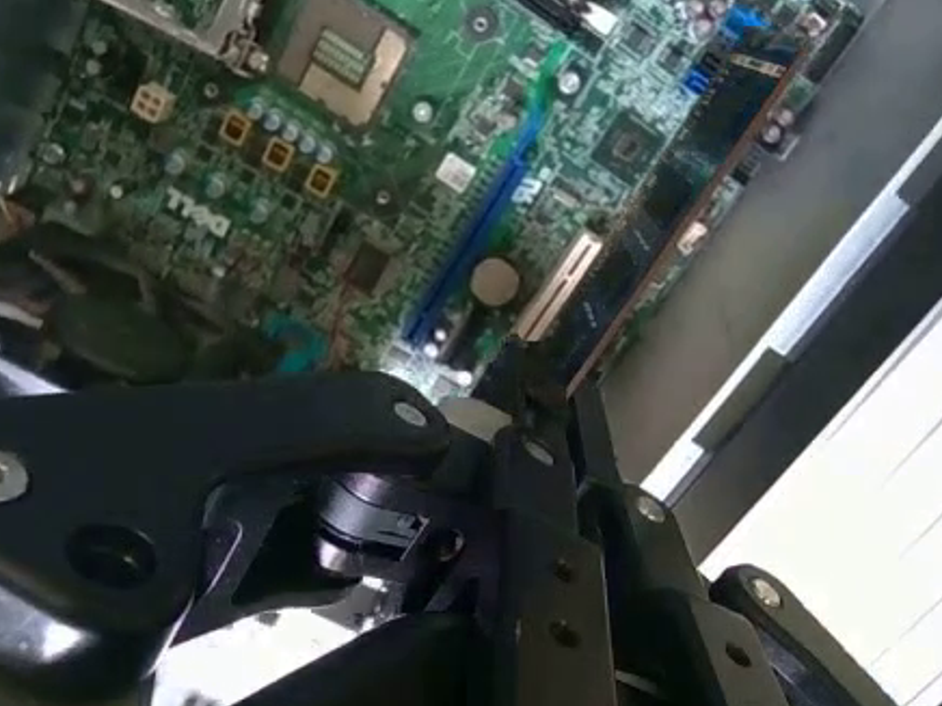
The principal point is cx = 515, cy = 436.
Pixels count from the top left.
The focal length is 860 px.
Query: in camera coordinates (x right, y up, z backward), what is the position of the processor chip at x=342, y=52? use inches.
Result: (-2.6, 5.7, -12.6)
